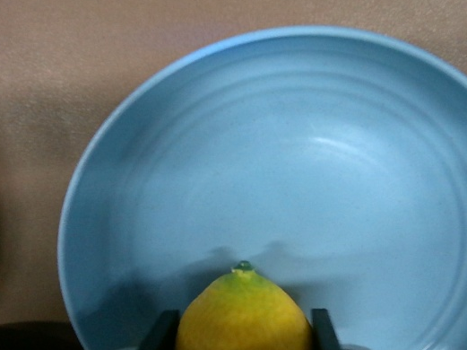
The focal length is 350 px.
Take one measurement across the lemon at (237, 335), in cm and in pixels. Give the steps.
Real size ≈ 5.2 cm
Edges: (177, 335), (312, 335)
Size in pixels = 312 - 177 = 135 px
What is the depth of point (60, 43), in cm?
13.7
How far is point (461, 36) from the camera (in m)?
0.137
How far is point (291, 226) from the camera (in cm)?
15.6
